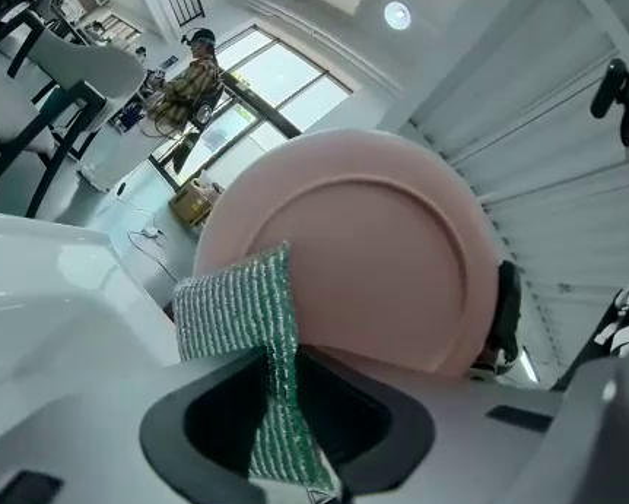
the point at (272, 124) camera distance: 12.9 feet
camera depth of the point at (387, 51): 11.4 feet
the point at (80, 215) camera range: 2.8 feet
